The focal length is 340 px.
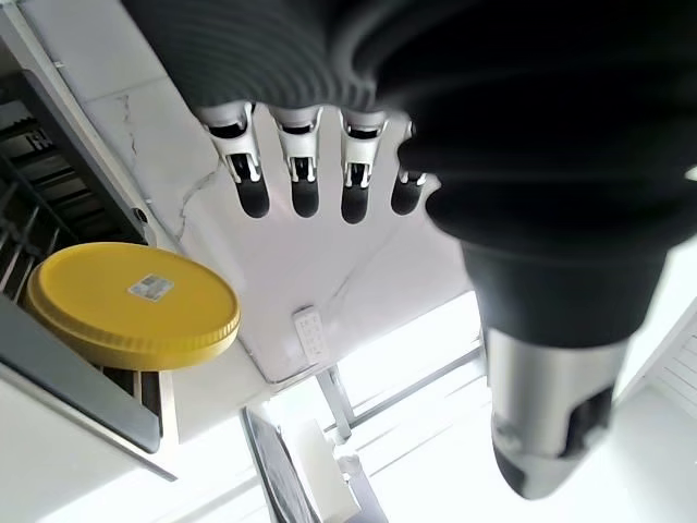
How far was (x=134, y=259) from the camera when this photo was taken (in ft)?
1.138

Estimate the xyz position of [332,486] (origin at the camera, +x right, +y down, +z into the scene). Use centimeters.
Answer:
(-6.3, 59.3, 99.3)

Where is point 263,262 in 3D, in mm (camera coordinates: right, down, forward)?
(-207, -46, 767)

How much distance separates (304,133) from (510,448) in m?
0.129

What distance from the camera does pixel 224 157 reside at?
14.7cm

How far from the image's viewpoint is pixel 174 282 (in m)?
0.349

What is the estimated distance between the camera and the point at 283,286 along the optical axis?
831 millimetres

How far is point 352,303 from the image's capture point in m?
0.983

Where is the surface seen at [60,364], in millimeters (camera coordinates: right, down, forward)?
(-164, 46, 191)

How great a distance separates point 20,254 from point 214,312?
18.0 cm

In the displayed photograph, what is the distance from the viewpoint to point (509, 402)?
0.250 feet

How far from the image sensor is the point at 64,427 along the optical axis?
184 mm

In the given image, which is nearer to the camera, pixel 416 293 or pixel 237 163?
pixel 237 163

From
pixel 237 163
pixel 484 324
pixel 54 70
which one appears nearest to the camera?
pixel 484 324

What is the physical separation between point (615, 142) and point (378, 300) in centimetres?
98.7

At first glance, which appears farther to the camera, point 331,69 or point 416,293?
point 416,293

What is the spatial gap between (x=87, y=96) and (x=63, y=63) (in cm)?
4.3

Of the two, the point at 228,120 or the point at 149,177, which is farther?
the point at 149,177

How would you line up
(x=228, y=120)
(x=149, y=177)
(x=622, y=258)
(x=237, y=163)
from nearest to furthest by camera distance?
(x=622, y=258) < (x=228, y=120) < (x=237, y=163) < (x=149, y=177)

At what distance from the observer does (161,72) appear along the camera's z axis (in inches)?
19.92

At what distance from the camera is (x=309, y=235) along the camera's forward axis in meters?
0.777

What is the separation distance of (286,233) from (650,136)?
28.89 inches

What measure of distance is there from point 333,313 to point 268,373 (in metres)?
0.265
